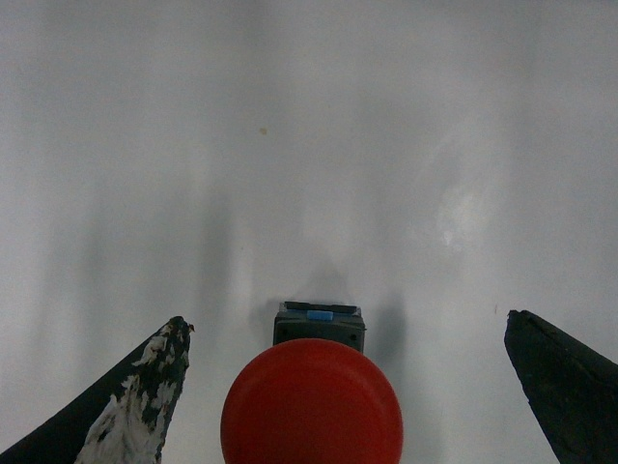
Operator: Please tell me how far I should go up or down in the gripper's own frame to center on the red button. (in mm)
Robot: Just 2 mm down.
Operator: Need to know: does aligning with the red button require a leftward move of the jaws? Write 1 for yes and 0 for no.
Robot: 1
